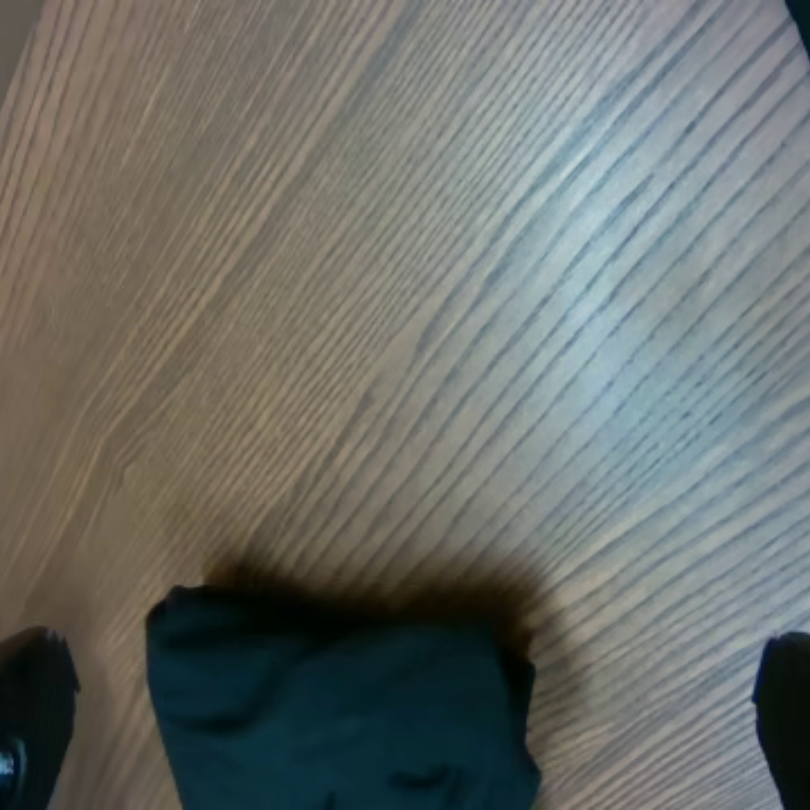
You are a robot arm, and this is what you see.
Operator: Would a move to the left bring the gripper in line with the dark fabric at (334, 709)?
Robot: yes
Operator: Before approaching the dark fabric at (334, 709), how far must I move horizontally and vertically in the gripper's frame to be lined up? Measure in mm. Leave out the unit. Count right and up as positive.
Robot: -37, -190
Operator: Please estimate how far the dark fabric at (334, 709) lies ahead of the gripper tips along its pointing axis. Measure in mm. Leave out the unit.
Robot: 167
